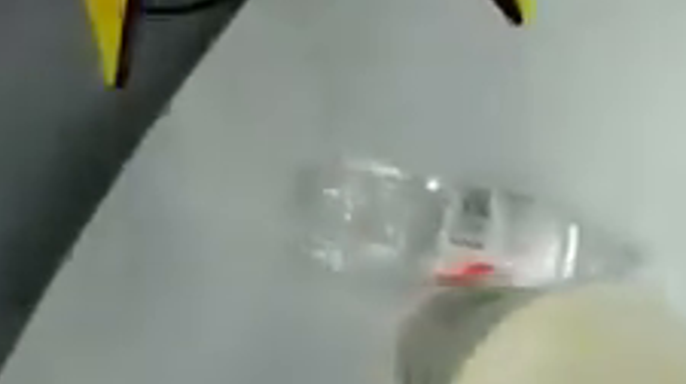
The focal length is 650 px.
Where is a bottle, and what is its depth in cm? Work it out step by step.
Position in the image: (376, 217)
Endpoints: (302, 207), (636, 262)
Size in pixels = √((636 - 302)² + (262 - 207)²) = 338 px
Physical size ≈ 17.9 cm
Distance = focal length · physical size / size in pixels = 650 · 17.9 / 338 = 34.4 cm
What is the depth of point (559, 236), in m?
0.282
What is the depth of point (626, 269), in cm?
33.2
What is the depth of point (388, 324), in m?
0.306
